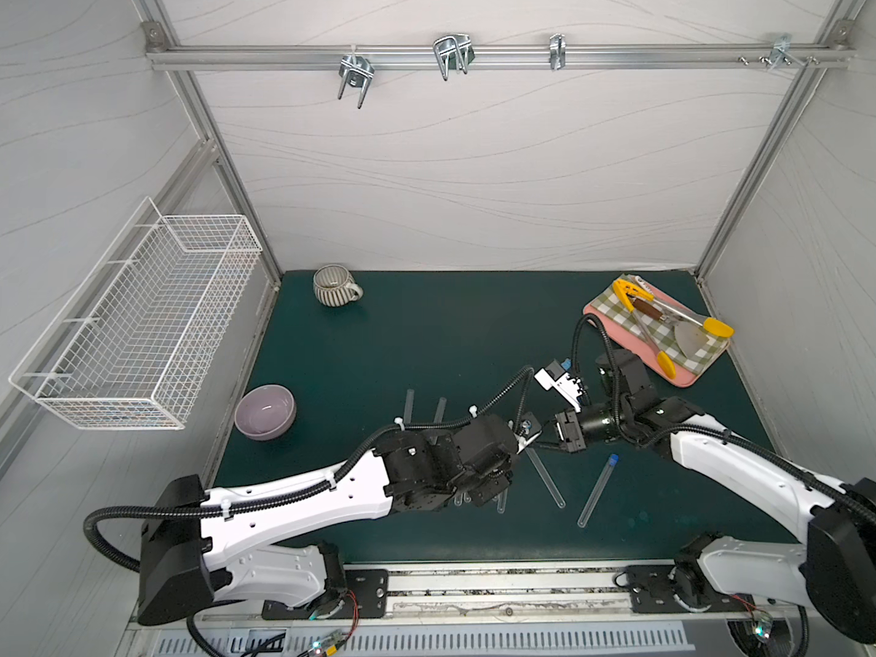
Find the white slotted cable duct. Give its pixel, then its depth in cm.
(667, 635), 71.7 cm
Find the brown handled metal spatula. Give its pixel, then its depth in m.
(691, 338), 1.089 m
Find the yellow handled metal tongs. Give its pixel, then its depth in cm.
(629, 293), 116.4 cm
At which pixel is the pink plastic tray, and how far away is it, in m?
(670, 298), 1.172 m
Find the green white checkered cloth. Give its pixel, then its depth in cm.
(679, 337), 107.6 cm
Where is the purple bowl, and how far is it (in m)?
(267, 412), 0.938 m
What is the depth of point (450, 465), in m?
0.542
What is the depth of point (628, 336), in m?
1.103
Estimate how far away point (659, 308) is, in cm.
114.7
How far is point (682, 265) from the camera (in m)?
1.281
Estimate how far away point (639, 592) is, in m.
0.749
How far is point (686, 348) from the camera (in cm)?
107.4
